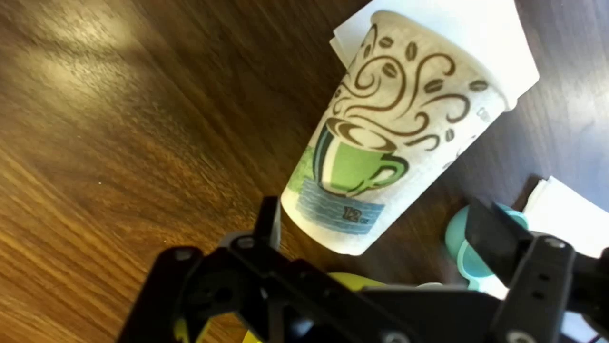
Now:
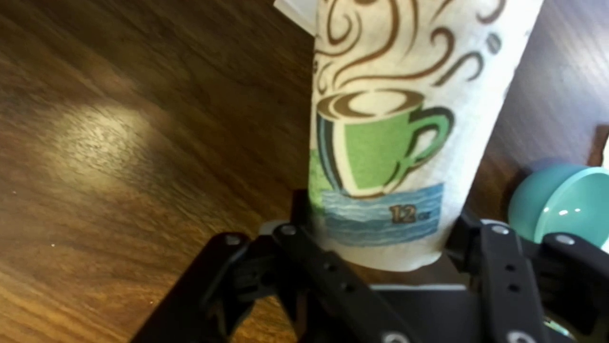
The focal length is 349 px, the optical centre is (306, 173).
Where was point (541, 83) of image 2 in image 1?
[497, 136]
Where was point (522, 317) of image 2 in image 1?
on the gripper
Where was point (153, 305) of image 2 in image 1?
[165, 243]
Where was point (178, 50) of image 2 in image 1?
[229, 53]
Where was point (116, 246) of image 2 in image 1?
[148, 193]
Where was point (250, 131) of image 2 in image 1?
[270, 127]
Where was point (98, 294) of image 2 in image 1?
[126, 226]
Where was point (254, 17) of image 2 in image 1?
[294, 40]
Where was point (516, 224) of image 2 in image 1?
[449, 238]
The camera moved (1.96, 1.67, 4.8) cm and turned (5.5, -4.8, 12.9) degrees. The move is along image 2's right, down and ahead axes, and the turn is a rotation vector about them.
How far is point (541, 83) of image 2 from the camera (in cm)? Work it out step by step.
Same point in image 1: (497, 136)
Lens distortion: small
With the camera's turn undone = (497, 136) rotated by (-5.5, 4.8, -12.9) degrees = (524, 122)
Parallax in y = 122 - 83 = 39 px
Pixels from centre = 122 - 173 = -51 px
Depth = (focal length * move down - pixels from centre * move ahead) / parallax = (349 * 1.67 - (-51) * 4.8) / 39 = (582.83 - (-244.8)) / 39 = 827.63 / 39 = 21.2 cm
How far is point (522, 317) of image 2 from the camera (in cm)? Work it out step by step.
Same point in image 1: it moves with the camera, so can't triangulate
Estimated depth: about 7.5 cm
